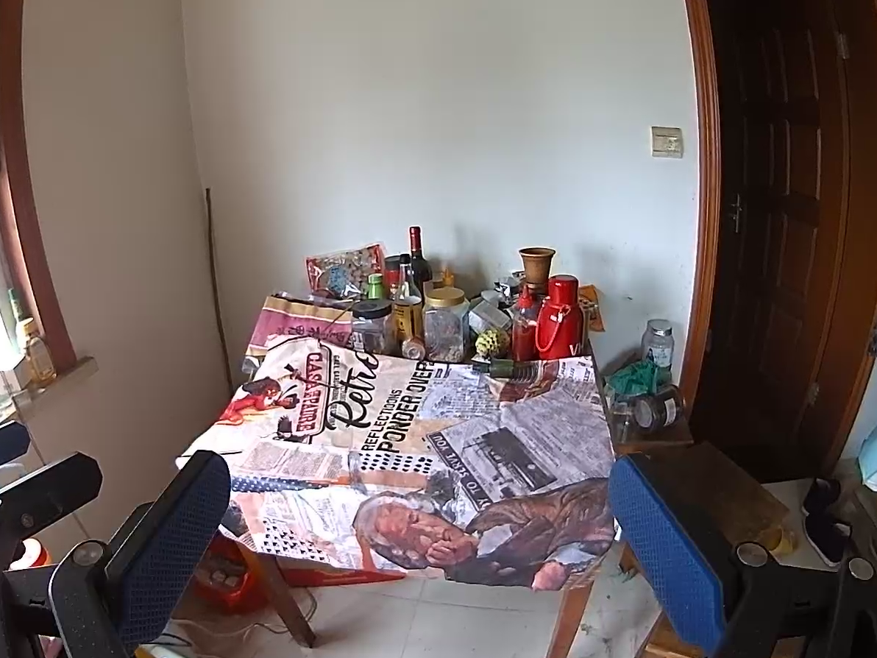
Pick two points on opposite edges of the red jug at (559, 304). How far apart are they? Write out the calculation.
True size ≈ 16.9 cm
Edge pixels: (559, 274), (559, 358)
Size in the image = 358 − 274 = 84 px
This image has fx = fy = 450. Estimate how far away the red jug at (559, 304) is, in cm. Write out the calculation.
Distance = focal length × true size / size in the image = 450 × 16.9 / 84 = 90.5 cm
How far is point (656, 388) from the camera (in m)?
1.054
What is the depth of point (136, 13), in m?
0.879
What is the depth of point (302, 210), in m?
1.274
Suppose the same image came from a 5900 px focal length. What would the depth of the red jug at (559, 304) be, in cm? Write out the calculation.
Distance = focal length × true size / size in the image = 5900 × 16.9 / 84 = 1187.0 cm
